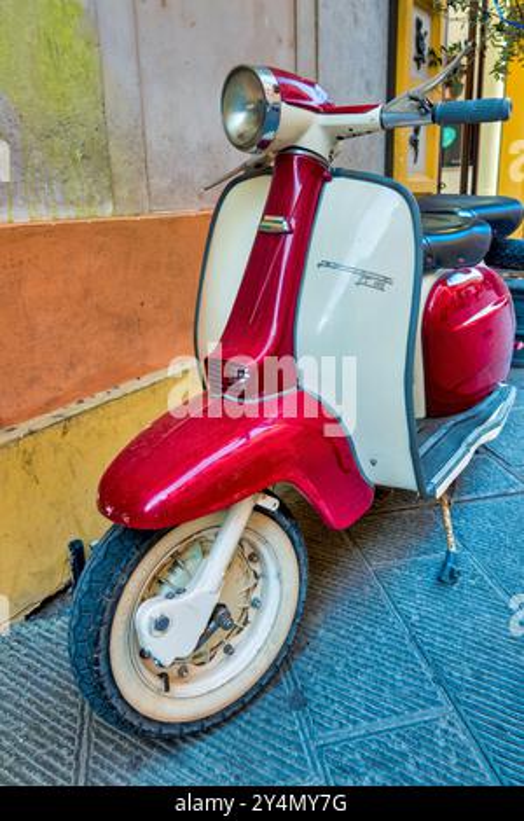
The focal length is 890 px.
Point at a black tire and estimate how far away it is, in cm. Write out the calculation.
Position in the image: (102, 617)
Edges: (72, 668), (303, 538)
Size in pixels = sqrt((303 - 72)**2 + (668 - 538)**2) = 265 px
Actual size ~ 38.4 cm
Distance from the camera = focal length * actual size / size in pixels = 890 * 38.4 / 265 = 129.0 cm
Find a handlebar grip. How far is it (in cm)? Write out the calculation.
Position in the image: (472, 112)
Edges: (434, 116), (510, 109)
Size in pixels = sqrt((510 - 434)**2 + (116 - 109)**2) = 76 px
Actual size ~ 13.3 cm
Distance from the camera = focal length * actual size / size in pixels = 890 * 13.3 / 76 = 155.8 cm
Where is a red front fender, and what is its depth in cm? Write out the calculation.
Position in the image: (234, 462)
Edges: (102, 479), (350, 451)
Size in pixels = sqrt((350 - 102)**2 + (479 - 451)**2) = 250 px
Actual size ~ 37.8 cm
Distance from the camera = focal length * actual size / size in pixels = 890 * 37.8 / 250 = 134.6 cm
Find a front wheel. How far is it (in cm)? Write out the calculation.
Position in the image: (219, 647)
Edges: (81, 689), (303, 547)
Size in pixels = sqrt((303 - 81)**2 + (689 - 547)**2) = 264 px
Actual size ~ 41.2 cm
Distance from the camera = focal length * actual size / size in pixels = 890 * 41.2 / 264 = 138.9 cm
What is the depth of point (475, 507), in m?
2.055
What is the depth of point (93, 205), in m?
1.869
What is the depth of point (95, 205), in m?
1.875
